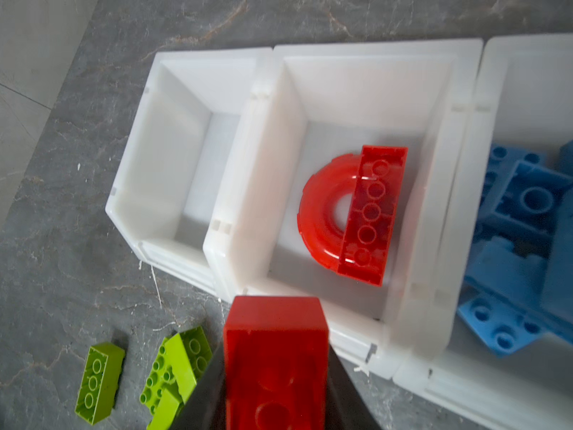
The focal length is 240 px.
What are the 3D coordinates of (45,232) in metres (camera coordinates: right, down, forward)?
(-0.377, 0.025, 0.358)

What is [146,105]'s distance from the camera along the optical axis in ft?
0.68

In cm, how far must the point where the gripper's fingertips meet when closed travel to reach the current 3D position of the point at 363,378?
13.2

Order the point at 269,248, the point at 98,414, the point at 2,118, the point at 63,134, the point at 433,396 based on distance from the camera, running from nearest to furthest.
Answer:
1. the point at 433,396
2. the point at 269,248
3. the point at 98,414
4. the point at 63,134
5. the point at 2,118

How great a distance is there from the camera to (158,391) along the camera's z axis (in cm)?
22.9

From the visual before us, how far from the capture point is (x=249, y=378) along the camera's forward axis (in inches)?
2.83

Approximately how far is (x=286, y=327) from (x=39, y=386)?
44.2cm

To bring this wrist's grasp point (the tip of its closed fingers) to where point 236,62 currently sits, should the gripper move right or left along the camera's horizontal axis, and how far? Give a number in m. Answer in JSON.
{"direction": "left", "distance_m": 0.033}

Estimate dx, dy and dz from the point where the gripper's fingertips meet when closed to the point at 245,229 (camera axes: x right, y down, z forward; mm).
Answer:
(-23, -41, 68)

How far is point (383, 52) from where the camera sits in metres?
0.14

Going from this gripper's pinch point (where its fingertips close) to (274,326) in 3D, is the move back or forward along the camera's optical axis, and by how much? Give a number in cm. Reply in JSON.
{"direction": "back", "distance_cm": 2.3}

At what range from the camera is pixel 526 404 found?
123mm

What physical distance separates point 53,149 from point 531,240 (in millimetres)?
595

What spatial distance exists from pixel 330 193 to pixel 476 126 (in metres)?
0.10

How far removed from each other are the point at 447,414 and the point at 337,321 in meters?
0.10

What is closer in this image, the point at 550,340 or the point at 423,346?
the point at 423,346

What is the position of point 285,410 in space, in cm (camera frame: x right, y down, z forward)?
(-0.1, 5.6, 7.4)

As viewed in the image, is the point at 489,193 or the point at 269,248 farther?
the point at 269,248

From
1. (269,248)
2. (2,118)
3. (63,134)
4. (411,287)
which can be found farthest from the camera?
(2,118)

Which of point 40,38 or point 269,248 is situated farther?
point 40,38

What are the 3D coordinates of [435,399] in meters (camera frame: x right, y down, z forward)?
(0.086, 0.100, 0.144)

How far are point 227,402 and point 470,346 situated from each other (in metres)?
0.17

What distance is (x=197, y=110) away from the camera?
0.837ft

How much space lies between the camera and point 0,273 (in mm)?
383

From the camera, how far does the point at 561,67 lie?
118mm

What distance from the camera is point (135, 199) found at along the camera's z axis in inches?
8.34

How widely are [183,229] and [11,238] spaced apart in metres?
0.38
